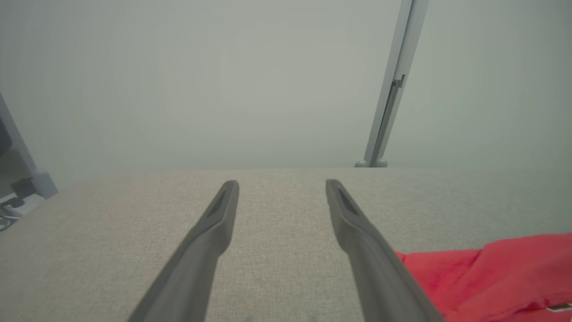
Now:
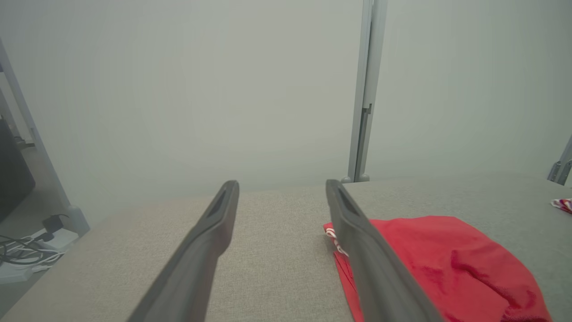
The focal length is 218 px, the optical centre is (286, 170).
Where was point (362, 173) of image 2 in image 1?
[380, 156]
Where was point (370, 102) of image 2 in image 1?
[403, 73]
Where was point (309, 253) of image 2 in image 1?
[346, 268]
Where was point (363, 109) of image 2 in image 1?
[394, 81]
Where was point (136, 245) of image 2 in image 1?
[89, 232]
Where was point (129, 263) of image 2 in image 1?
[74, 261]
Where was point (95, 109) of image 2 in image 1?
[63, 49]
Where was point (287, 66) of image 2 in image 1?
[309, 13]
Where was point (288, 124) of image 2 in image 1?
[302, 89]
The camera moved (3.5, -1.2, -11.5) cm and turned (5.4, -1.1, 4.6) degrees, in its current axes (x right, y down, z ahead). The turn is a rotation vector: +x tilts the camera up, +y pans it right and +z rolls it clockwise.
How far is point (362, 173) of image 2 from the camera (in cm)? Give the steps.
Same point in image 1: (380, 156)
Lens distortion: small
Corrected for the turn = (380, 156) rotated by (-5.4, 1.1, -4.6) degrees = (384, 169)
Shift in x = 384 − 362 = 22 px
Pixels from centre = 384 − 286 = 98 px
Depth = (focal length × move right − pixels from centre × move ahead) ÷ shift = (218 × 3.5 − 98 × (-11.5)) ÷ 22 = (763 − (-1127)) ÷ 22 = 1890 ÷ 22 = 85.9 cm
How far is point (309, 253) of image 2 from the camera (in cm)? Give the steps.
Same point in image 1: (346, 268)
Lens distortion: small
Corrected for the turn = (346, 268) rotated by (-5.4, 1.1, -4.6) degrees = (362, 289)
Shift in x = 362 − 309 = 53 px
Pixels from centre = 362 − 286 = 76 px
Depth = (focal length × move right − pixels from centre × move ahead) ÷ shift = (218 × 3.5 − 76 × (-11.5)) ÷ 53 = (763 − (-874)) ÷ 53 = 1637 ÷ 53 = 30.9 cm
